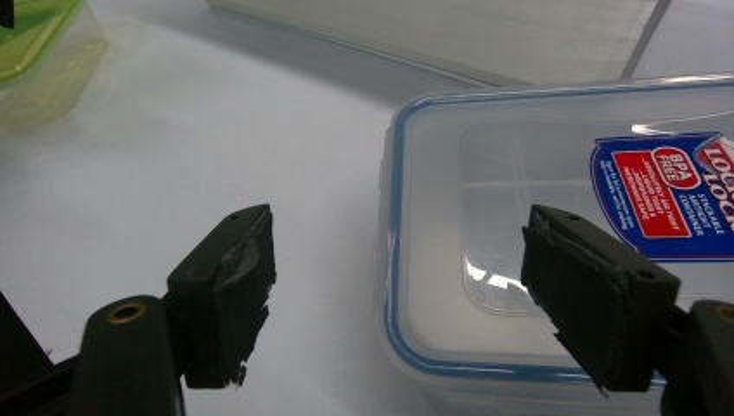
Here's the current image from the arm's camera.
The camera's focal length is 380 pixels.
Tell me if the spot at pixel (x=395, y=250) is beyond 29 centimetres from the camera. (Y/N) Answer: N
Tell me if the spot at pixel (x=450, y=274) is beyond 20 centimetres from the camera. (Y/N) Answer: N
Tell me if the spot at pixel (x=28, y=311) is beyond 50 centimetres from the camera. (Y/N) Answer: N
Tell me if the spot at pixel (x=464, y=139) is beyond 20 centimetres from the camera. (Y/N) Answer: N
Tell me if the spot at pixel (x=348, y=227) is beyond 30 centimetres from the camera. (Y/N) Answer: N
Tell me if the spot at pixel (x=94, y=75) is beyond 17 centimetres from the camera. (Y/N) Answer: Y
